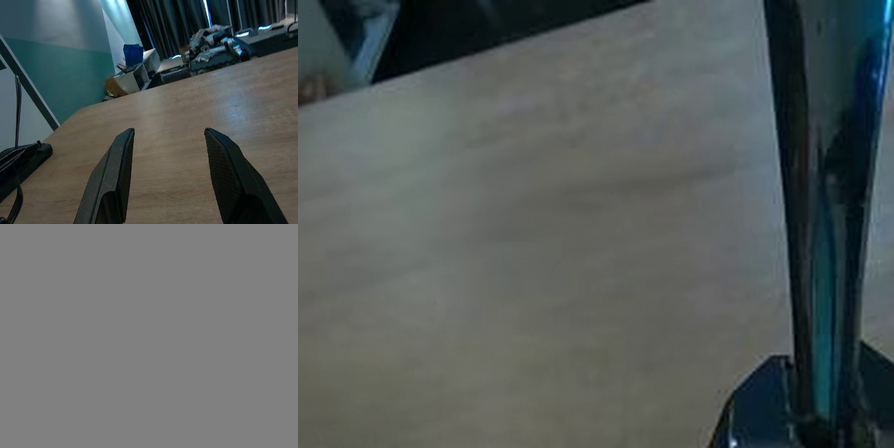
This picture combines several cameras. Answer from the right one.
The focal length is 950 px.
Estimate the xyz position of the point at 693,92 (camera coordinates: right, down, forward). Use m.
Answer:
(0.046, -0.061, 0.445)

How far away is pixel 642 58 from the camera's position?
0.495 metres

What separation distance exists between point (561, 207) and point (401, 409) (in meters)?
0.113

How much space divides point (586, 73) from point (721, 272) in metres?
0.212

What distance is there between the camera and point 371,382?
339mm

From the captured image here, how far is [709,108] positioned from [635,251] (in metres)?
0.104

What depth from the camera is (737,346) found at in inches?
11.21

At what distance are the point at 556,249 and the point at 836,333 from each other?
0.975ft

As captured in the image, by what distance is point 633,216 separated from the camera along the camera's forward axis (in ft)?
1.221

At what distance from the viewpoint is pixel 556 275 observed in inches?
13.98

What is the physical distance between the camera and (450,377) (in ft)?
1.068

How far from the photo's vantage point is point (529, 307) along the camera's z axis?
1.127 feet

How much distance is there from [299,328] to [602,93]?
180 millimetres

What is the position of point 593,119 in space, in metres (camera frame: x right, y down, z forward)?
(0.000, -0.049, 0.455)

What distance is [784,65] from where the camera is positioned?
0.256ft

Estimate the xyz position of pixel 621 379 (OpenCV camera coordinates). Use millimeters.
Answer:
(8, 48, 292)

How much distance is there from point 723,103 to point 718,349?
168 millimetres

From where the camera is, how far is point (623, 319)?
31.8 cm
